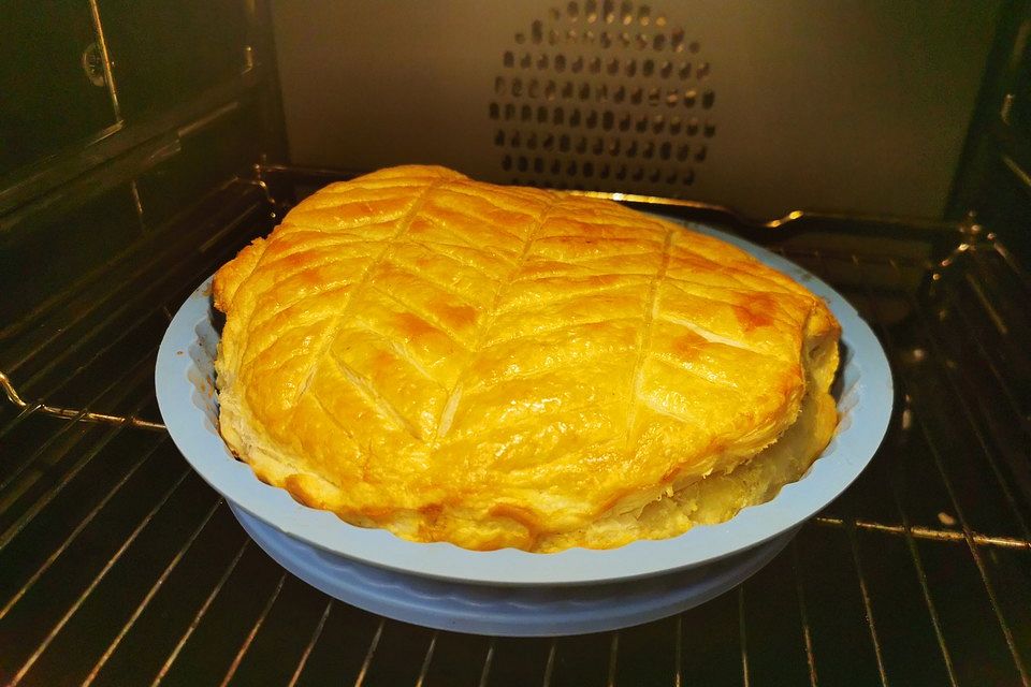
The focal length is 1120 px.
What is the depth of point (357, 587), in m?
0.419
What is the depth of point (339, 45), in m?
0.581
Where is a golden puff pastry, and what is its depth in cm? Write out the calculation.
Location: (516, 364)
Endpoints: (223, 334), (833, 403)
Size in pixels = sqrt((833 - 223)^2 + (403 - 334)^2) = 614 px
True size: about 23.8 cm
Distance = focal length * true size / size in pixels = 1120 * 23.8 / 614 = 43.4 cm
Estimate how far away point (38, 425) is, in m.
0.486
